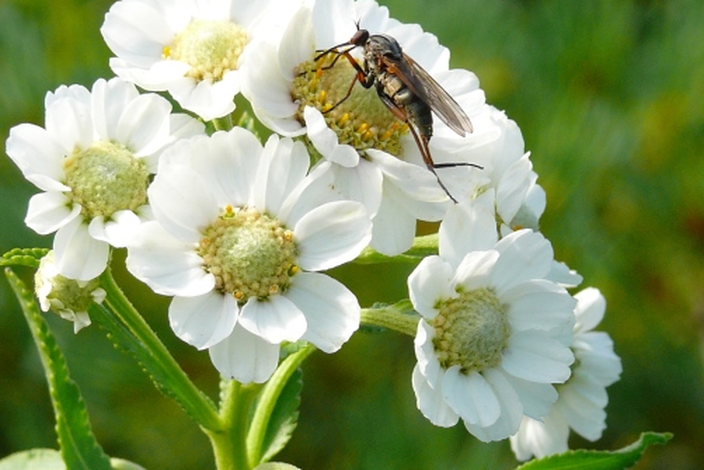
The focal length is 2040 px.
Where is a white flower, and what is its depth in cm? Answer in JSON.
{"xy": [363, 114], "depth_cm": 12.0}
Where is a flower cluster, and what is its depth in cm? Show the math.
Location: (310, 197)
Endpoints: (62, 87), (617, 373)
Apparent span = √((617 - 62)² + (373 - 87)²) = 624 px
Physical span ≈ 3.6 cm
Depth = focal length · physical span / apparent span = 2040 · 3.6 / 624 = 11.8 cm
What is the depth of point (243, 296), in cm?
11.4
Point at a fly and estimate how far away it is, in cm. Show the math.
Location: (403, 93)
Endpoints: (351, 37), (474, 166)
Apparent span = √((474 - 351)² + (166 - 37)²) = 178 px
Physical span ≈ 1.0 cm
Depth = focal length · physical span / apparent span = 2040 · 1.0 / 178 = 11.5 cm
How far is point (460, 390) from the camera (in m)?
0.115
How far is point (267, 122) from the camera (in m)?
0.115
